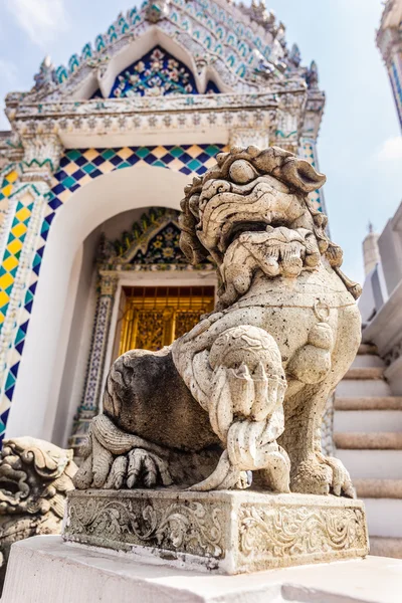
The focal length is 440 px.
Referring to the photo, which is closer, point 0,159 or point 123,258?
point 0,159

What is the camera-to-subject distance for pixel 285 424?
149 cm

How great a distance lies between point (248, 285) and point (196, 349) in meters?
0.30

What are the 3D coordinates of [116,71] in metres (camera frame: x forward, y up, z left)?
(5.39, 2.80, 1.04)

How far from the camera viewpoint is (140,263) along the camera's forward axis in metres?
5.91

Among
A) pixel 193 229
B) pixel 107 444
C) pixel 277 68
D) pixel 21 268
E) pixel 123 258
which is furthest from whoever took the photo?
pixel 123 258

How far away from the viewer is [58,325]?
4523 mm

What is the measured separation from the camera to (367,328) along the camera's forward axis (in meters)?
4.42

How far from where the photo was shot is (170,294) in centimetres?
591

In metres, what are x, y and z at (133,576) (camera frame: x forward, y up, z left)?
(0.92, -0.57, 0.14)

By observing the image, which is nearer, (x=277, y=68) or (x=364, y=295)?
(x=277, y=68)

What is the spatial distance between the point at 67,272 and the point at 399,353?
11.1ft

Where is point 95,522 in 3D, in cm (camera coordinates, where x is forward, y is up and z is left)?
(135, -68, 32)

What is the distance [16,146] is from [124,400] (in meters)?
4.29

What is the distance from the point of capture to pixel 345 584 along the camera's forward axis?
2.95ft

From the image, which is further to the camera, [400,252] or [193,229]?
[400,252]

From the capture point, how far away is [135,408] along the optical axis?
1.51 m

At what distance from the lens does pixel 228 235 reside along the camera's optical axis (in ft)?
5.16

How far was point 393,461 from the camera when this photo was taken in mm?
2963

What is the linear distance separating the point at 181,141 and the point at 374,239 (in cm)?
989

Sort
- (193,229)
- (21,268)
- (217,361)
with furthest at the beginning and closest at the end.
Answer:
1. (21,268)
2. (193,229)
3. (217,361)

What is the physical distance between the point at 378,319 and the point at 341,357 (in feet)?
9.69

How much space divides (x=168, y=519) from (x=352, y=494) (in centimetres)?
65
